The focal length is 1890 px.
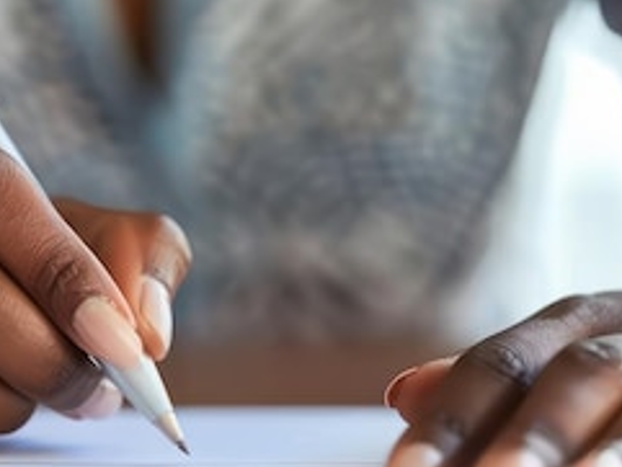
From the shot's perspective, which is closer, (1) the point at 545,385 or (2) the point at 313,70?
(1) the point at 545,385

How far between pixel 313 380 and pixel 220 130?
1.05 ft

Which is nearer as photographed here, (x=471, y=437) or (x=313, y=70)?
(x=471, y=437)

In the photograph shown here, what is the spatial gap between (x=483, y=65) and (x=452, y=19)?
0.10 feet

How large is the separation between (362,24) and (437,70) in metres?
0.05

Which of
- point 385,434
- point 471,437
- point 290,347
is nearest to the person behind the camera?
point 471,437

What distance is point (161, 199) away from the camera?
95 cm

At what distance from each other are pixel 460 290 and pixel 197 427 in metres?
0.47

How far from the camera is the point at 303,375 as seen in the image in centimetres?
67

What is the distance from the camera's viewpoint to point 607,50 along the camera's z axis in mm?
1062

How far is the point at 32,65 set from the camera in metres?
0.95

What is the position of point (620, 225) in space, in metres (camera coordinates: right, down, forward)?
(0.28, -0.01, 1.74)

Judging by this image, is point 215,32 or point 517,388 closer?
point 517,388

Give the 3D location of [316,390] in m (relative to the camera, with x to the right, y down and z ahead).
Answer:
(0.00, 0.05, 0.63)

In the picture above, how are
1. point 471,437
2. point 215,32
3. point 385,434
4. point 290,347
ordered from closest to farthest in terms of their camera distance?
1. point 471,437
2. point 385,434
3. point 290,347
4. point 215,32

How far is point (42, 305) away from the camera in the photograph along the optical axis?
1.48 ft

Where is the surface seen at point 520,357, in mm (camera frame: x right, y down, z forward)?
(49, 29, 447)

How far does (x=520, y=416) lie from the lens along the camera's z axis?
1.38ft

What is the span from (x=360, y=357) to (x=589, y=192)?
1051mm

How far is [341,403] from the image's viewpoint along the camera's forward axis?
0.59 meters

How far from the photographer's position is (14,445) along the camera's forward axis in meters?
0.48

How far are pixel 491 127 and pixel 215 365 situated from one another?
0.35 m

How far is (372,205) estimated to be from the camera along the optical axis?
0.97 m
